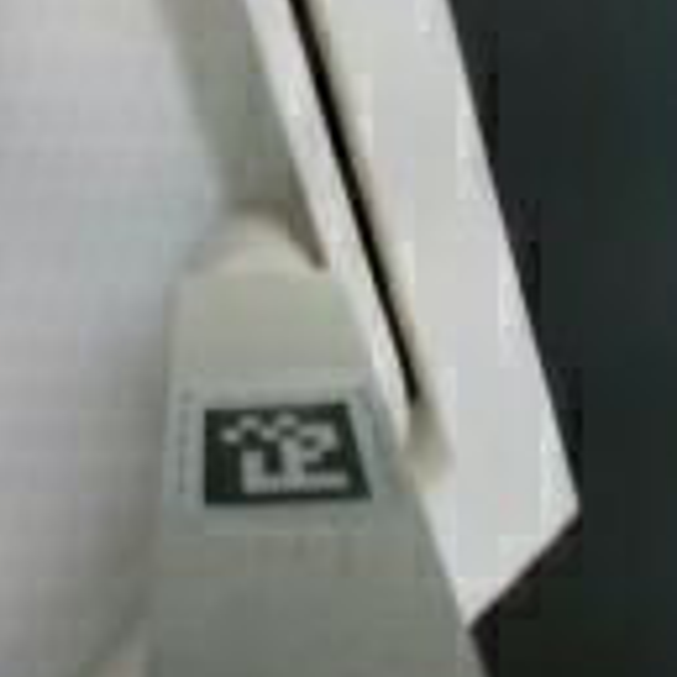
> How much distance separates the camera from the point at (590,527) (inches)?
about 8.3 inches
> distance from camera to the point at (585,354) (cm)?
about 20.4 centimeters
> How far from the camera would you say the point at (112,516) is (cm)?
about 18.6 centimeters
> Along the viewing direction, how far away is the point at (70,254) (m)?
about 0.179 meters
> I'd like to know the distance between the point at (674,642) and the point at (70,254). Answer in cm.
about 15.8 centimeters
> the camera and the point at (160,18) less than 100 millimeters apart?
no
